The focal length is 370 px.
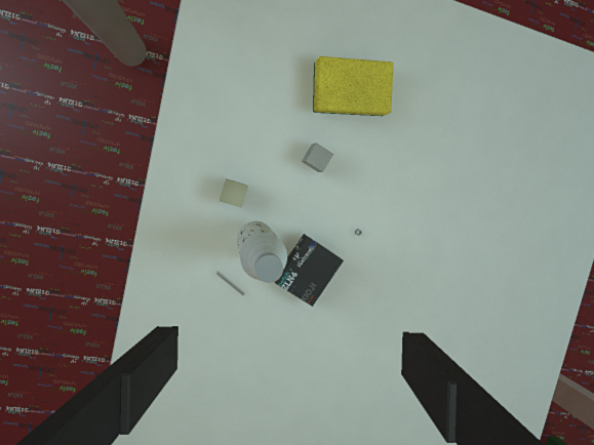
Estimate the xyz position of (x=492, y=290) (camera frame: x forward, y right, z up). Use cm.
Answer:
(65.3, 34.3, -11.9)

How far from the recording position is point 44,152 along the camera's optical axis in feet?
3.610

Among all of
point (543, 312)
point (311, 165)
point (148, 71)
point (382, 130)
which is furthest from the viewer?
point (148, 71)

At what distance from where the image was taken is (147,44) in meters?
1.114

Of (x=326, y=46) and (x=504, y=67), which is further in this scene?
(x=504, y=67)

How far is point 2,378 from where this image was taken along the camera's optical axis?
3.817ft

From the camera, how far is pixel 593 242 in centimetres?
68.0

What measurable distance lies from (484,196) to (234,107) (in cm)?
43.4

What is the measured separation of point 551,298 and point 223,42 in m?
0.707

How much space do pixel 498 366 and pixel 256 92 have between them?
63.2 centimetres

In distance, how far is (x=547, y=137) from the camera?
633mm

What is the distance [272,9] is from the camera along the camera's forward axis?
0.521 metres

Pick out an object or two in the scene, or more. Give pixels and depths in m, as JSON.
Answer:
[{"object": "sponge", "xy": [352, 86], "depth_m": 0.529}, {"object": "box", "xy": [309, 270], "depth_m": 0.554}, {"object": "block", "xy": [233, 193], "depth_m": 0.513}, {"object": "bottle", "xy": [261, 250], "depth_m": 0.412}]

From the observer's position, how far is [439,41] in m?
0.574

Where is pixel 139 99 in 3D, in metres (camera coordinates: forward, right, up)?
(1.130, -0.486, 0.377)

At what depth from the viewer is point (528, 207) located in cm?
64.4

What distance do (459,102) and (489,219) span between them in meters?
0.205

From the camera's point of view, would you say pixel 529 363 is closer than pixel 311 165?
No
